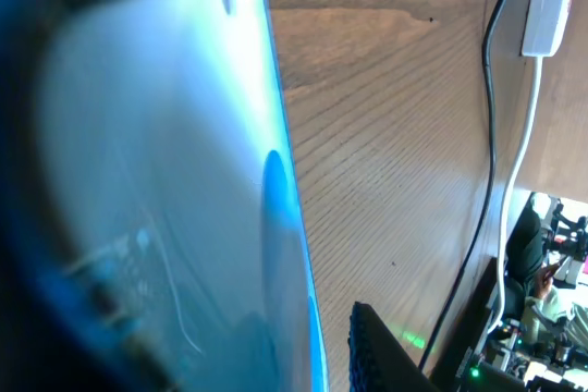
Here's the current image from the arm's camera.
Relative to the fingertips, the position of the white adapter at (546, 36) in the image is higher.
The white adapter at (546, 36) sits 34.0 cm from the gripper's fingertips.
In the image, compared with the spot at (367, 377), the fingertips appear higher.
